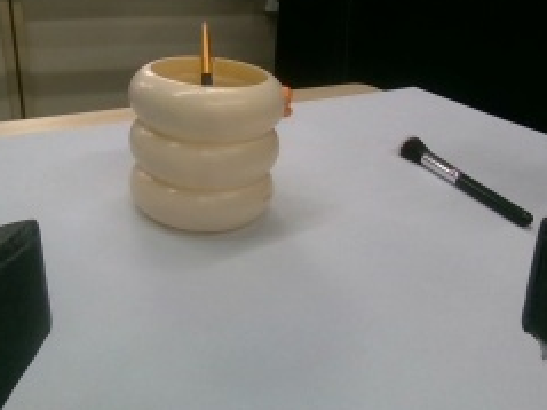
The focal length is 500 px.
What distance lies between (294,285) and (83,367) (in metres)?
0.127

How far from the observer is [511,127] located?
2.059ft

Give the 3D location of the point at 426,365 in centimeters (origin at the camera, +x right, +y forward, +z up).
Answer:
(7.6, 25.4, -8.0)

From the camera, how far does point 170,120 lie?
0.291 metres

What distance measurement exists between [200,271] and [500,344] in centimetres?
17.0

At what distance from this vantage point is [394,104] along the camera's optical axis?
66.3 centimetres

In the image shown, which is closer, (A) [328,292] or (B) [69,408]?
(B) [69,408]

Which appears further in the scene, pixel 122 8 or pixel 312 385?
pixel 122 8

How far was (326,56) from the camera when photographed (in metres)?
1.613

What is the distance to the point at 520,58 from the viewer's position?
1144 millimetres

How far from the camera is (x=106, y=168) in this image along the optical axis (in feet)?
1.305

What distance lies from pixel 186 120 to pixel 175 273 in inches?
3.57

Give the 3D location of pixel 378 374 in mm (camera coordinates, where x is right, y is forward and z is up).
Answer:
(50, 243, -81)

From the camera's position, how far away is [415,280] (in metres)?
0.318

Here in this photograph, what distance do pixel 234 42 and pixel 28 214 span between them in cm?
165.6

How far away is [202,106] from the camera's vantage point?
0.287 m

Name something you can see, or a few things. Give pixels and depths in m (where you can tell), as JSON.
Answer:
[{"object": "black makeup brush", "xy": [468, 179], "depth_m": 0.445}, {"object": "thin stick", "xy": [204, 53]}, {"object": "cream ringed holder", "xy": [204, 143], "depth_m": 0.300}]

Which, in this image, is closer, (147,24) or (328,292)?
(328,292)
